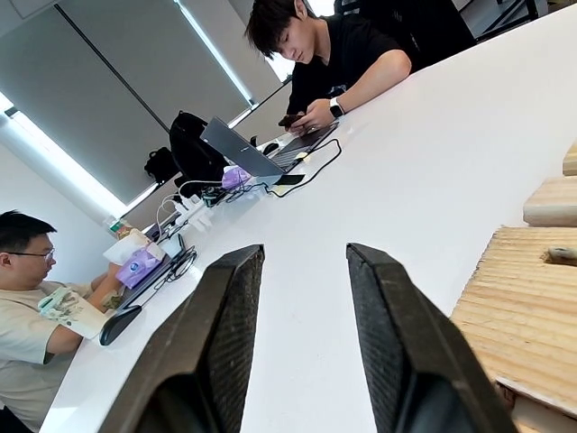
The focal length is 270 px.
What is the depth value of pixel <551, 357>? 4.7 inches
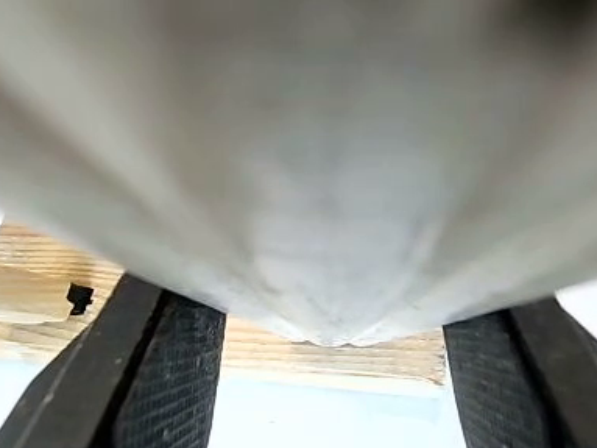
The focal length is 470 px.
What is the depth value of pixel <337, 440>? 8.0 inches
